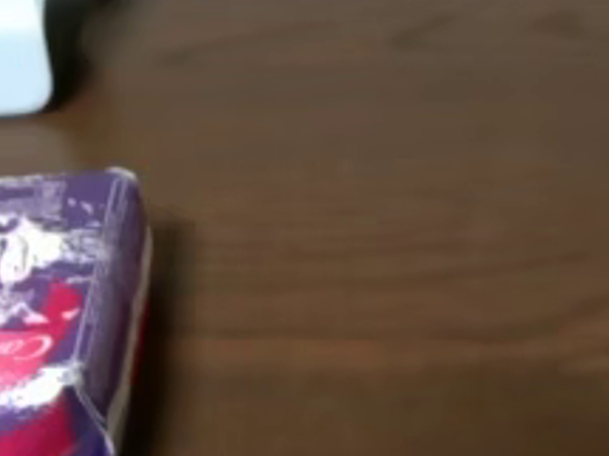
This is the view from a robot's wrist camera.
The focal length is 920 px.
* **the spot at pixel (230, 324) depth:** 355 millimeters
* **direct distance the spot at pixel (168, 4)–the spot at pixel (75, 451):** 388 millimeters
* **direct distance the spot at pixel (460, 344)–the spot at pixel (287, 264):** 81 millimeters
